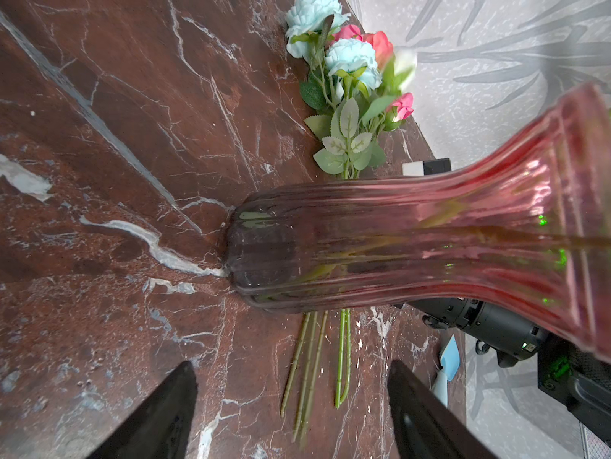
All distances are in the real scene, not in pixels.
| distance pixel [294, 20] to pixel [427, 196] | 0.279 m |
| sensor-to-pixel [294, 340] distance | 0.269 m |
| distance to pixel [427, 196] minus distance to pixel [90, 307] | -0.025 m |
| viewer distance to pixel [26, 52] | 0.141 m |
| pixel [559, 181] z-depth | 0.083 m |
